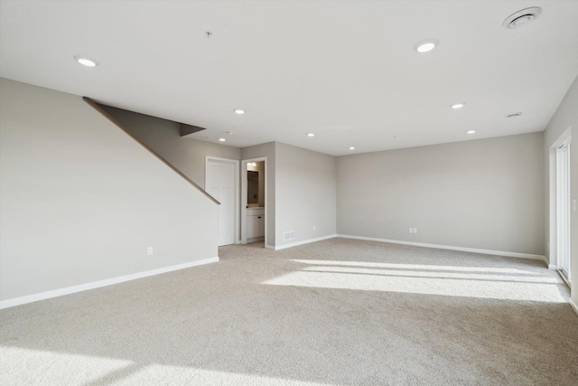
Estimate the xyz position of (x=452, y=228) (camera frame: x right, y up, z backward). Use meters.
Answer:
(3.63, -0.78, -5.84)

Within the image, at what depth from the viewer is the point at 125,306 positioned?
2.80 meters

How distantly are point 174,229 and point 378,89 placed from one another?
365 centimetres

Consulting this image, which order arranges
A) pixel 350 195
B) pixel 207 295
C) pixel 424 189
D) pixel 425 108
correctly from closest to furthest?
pixel 207 295 → pixel 425 108 → pixel 424 189 → pixel 350 195

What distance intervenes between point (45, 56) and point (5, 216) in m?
1.73

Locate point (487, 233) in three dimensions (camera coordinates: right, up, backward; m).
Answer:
(4.10, -0.84, -5.43)

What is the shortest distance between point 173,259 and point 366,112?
3.81 metres

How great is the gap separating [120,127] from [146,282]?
218cm

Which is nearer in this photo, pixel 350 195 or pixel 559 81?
pixel 559 81

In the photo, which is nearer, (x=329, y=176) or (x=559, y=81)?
(x=559, y=81)

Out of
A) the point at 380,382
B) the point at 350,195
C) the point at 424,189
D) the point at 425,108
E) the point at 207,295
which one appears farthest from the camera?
the point at 350,195

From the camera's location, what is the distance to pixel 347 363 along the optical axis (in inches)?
72.9

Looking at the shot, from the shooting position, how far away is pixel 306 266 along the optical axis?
4.47 m

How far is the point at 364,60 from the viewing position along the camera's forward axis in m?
2.41

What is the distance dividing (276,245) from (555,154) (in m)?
5.18

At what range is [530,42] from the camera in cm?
211

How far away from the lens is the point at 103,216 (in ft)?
11.4

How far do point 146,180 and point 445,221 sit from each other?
606 cm

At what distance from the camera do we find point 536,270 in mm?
4164

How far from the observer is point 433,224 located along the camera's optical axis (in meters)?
6.10

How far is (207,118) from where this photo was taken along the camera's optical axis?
4.25 metres

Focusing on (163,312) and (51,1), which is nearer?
(51,1)

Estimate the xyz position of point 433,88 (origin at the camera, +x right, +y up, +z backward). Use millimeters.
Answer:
(1664, 1211, -3029)
